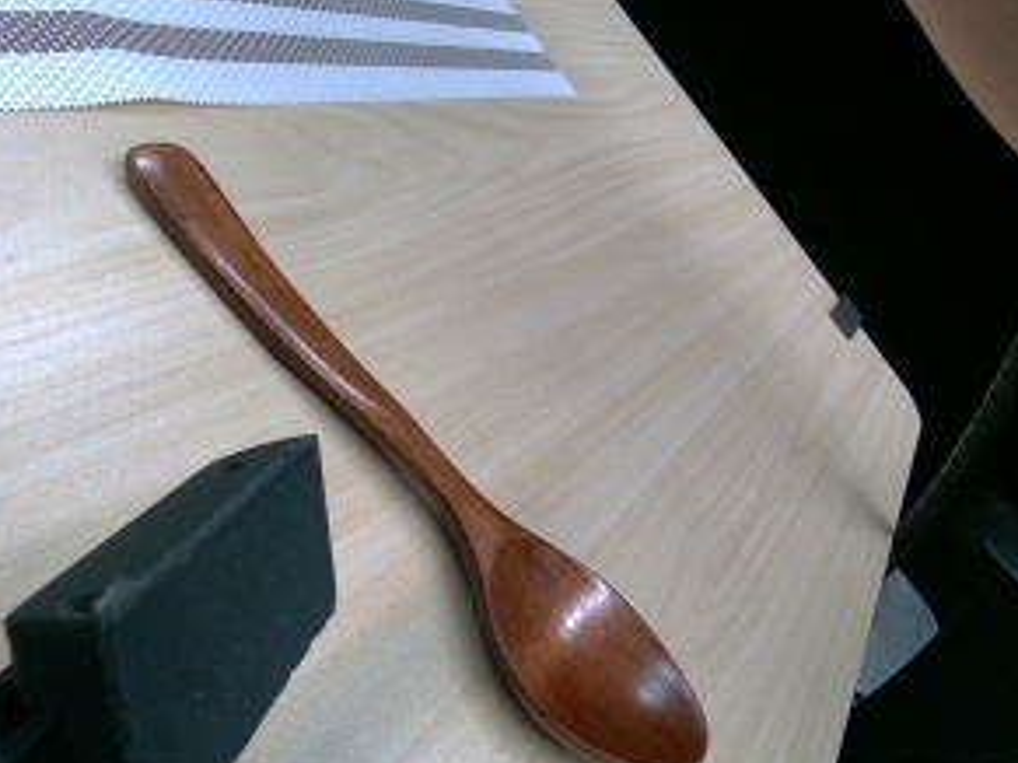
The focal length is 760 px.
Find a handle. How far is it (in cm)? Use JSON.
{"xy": [183, 197], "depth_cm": 16.7}
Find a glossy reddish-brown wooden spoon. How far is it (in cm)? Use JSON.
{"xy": [589, 670], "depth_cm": 17.4}
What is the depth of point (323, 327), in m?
0.175
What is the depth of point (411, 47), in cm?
28.0
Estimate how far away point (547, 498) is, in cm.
20.7
